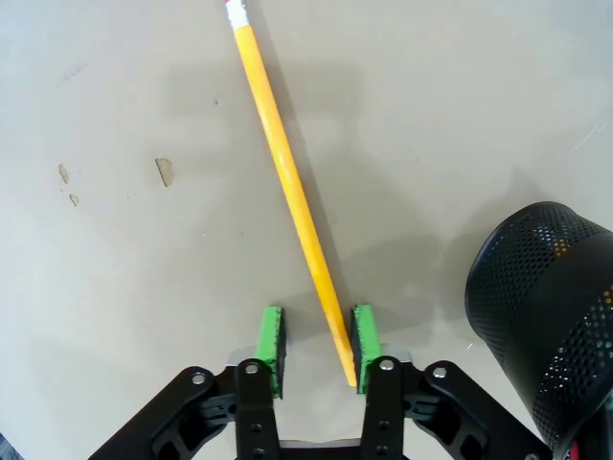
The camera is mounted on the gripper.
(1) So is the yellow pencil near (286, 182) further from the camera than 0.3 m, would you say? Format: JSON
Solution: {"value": false}
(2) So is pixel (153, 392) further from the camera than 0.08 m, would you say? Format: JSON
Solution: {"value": true}
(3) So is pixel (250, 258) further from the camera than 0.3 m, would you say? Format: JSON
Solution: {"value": false}
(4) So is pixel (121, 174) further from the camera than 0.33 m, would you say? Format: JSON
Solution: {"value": false}
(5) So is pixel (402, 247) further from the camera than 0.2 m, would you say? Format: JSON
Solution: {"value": false}
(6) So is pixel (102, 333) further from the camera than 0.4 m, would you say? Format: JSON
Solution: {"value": false}
